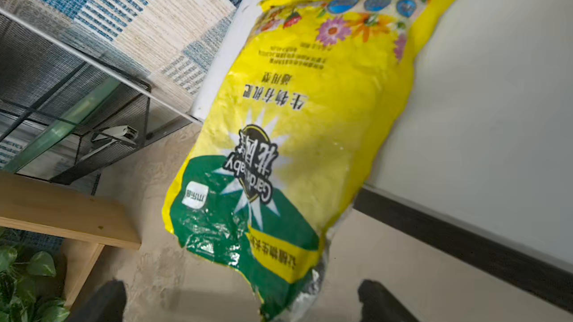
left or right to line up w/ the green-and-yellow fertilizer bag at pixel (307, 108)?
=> Right
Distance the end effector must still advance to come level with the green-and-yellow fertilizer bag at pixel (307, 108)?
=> 5.4 cm
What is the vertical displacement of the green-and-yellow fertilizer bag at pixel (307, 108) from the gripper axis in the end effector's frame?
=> 3.9 cm up
